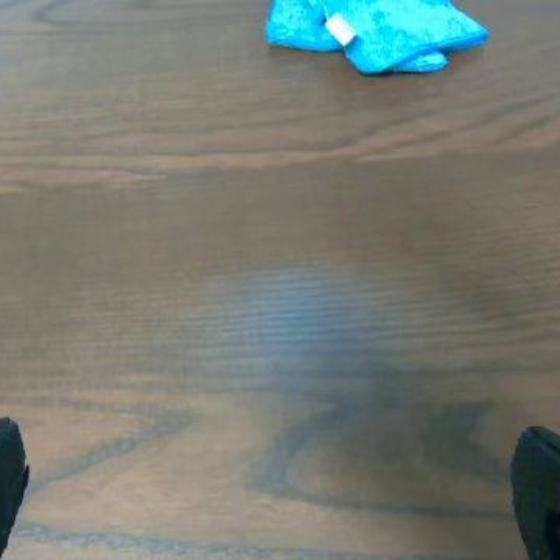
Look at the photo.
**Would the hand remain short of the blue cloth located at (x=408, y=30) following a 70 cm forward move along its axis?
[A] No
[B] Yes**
[A]

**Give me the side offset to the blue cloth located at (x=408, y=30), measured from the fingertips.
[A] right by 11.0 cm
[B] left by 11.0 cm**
[A]

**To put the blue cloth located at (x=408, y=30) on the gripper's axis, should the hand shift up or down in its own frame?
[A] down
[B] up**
[B]

